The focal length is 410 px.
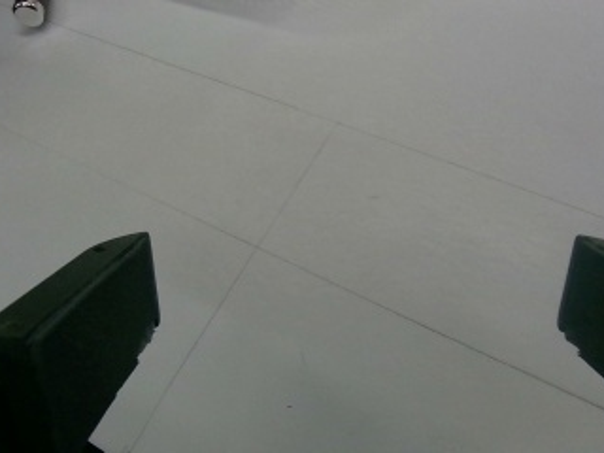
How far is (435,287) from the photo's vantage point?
0.640 ft

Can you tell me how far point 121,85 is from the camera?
0.277 m

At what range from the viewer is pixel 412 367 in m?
0.179

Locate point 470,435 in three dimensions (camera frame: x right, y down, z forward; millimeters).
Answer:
(69, 86, 165)

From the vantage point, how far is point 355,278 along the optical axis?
0.201m

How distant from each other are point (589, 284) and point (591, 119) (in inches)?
8.11

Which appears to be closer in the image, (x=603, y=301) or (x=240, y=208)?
(x=603, y=301)

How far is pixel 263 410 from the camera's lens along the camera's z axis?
0.176m

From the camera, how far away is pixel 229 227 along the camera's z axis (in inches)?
8.64

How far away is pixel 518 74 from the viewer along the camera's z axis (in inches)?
10.04

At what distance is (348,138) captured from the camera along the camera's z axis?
0.241m

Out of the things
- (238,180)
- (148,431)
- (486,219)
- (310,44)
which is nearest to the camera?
(148,431)

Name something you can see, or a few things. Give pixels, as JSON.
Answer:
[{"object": "cap", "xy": [29, 10]}]

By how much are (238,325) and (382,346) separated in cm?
6.7

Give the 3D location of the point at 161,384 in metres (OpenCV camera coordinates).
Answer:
(-0.063, 0.070, 0.185)

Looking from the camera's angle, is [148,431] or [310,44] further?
[310,44]

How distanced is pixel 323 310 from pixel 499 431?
89 mm

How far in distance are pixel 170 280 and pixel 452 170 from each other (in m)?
0.161
